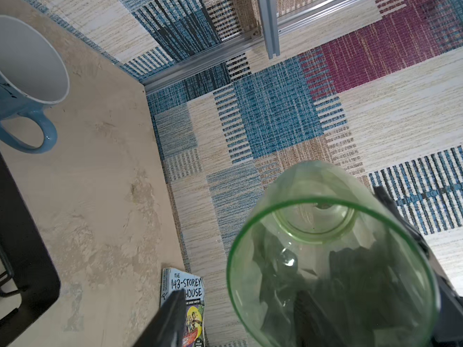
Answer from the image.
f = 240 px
Distance, please: fingertips to the blue flowered mug.
[1] 62.3 centimeters
[2] 26.3 centimeters
[3] 40.5 centimeters
[4] 95.9 centimeters

2

